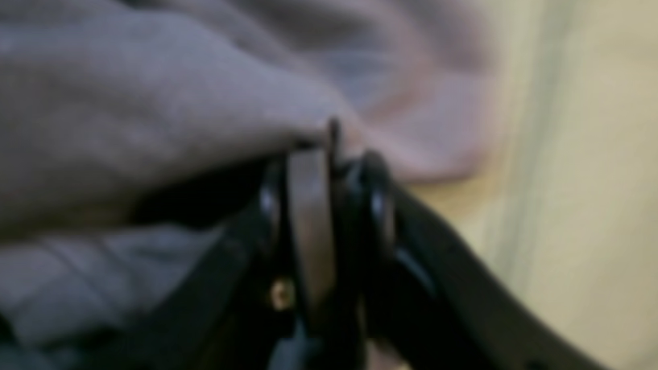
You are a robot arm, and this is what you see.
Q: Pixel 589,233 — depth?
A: 16.3 cm
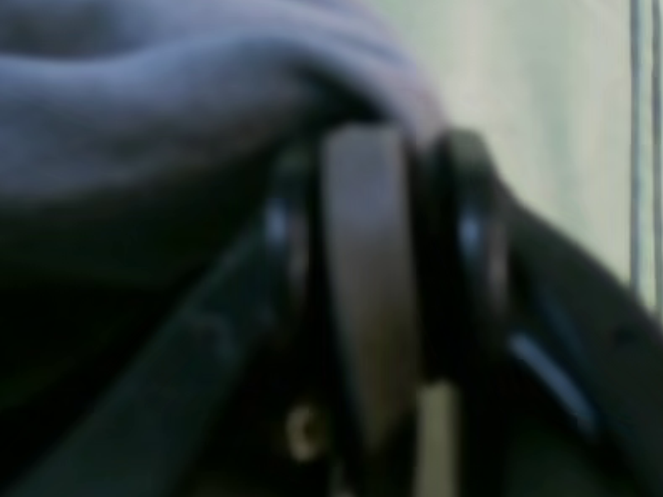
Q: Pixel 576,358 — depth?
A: 7.8 cm
